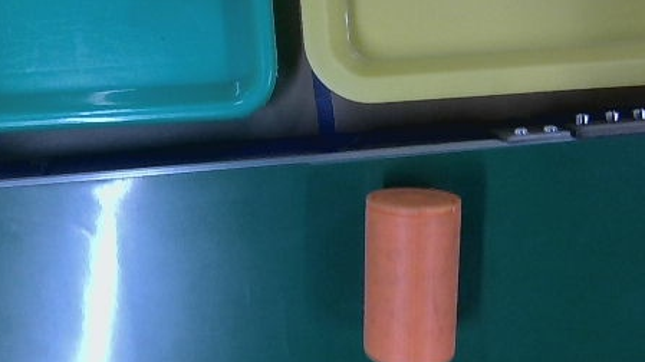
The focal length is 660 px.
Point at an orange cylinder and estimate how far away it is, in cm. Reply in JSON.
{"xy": [413, 221], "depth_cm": 31.4}
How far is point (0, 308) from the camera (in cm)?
36.6
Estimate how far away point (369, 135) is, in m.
0.405
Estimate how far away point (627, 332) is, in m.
0.350
